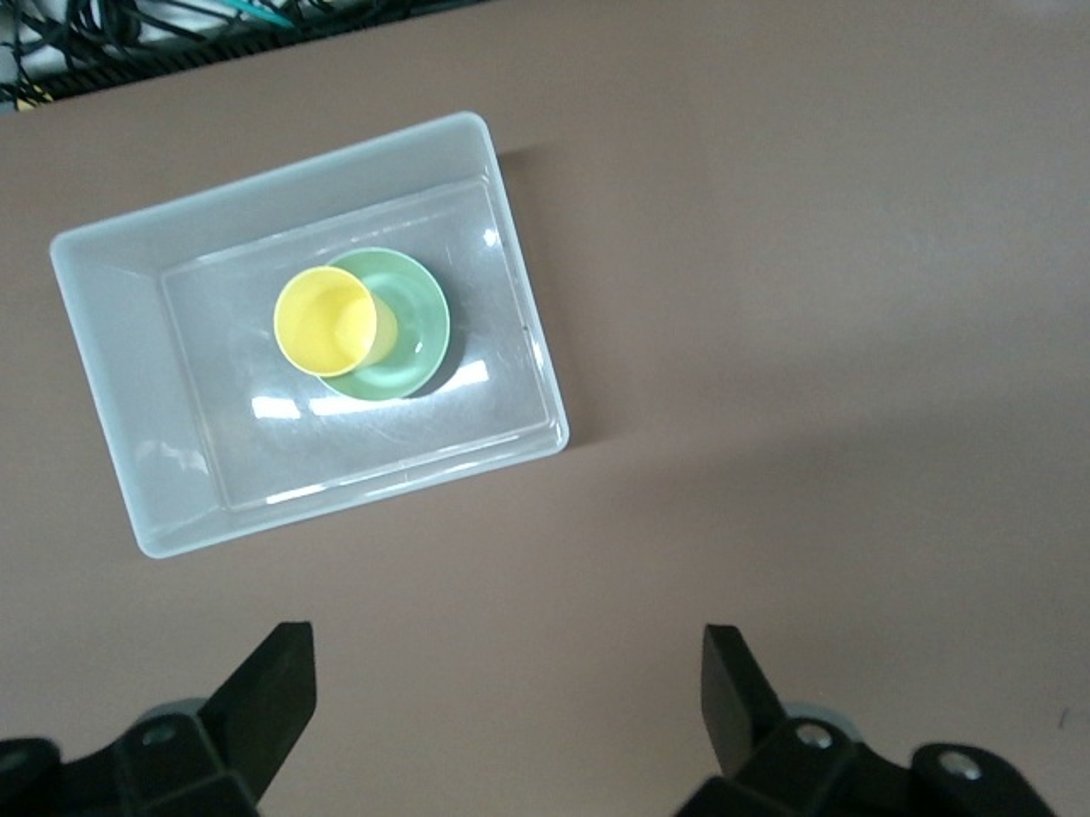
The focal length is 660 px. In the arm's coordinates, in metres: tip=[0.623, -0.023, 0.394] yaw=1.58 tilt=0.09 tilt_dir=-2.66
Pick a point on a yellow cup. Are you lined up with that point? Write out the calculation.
Yellow cup: at (334, 327)
Where the gripper would land: (559, 486)
Gap right in the image ≈ -0.183 m
Gap up in the image ≈ 0.136 m
Image right, in the arm's axes = (cos(yaw), sin(yaw)) = (cos(1.58), sin(1.58)) = (-0.009, 1.000)
Image up, in the arm's axes = (-sin(yaw), cos(yaw)) = (-1.000, -0.009)
Move = gap right * image right + gap up * image up = -0.183 * (-0.009, 1.000) + 0.136 * (-1.000, -0.009) = (-0.134, -0.184) m
Goal = tip + move = (0.623, -0.023) + (-0.134, -0.184) = (0.489, -0.207) m
Length of the move = sqrt((-0.134)^2 + (-0.184)^2) = 0.228 m
Lined up (within 0.02 m)? 0.228 >= 0.02, so no
